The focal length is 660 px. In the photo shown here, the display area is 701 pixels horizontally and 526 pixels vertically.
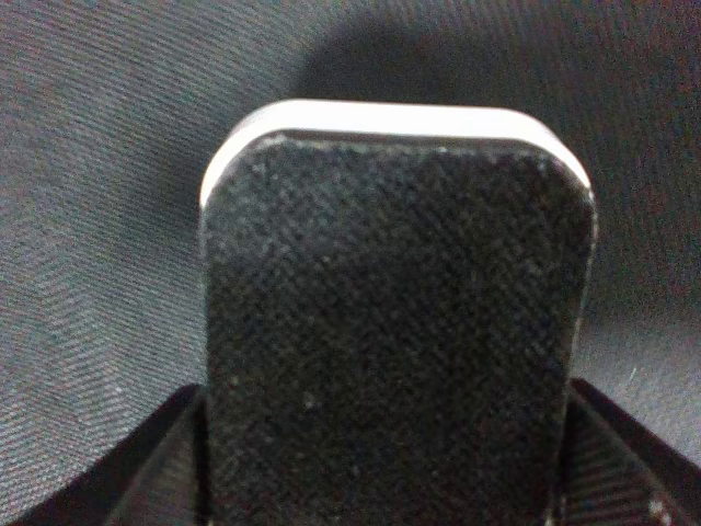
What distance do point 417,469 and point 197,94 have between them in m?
0.092

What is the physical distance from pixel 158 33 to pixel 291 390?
87 millimetres

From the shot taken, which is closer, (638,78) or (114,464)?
(114,464)

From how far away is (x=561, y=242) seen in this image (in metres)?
0.092

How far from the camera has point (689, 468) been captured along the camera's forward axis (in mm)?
84

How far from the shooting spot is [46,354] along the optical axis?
0.165 metres

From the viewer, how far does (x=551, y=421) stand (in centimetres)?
9.9

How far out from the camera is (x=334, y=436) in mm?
100

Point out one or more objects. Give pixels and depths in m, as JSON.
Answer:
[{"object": "block", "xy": [393, 285], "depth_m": 0.094}]

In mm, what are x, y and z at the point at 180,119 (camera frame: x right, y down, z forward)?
(-37, -31, 147)

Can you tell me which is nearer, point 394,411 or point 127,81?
point 394,411

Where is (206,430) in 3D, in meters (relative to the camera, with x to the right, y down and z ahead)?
(-0.022, 0.027, 0.105)

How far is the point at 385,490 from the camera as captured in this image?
0.335 ft

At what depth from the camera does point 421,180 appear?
0.295 feet

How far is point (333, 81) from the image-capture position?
0.145 m

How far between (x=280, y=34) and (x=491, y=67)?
0.148ft

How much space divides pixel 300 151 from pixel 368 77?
0.203ft
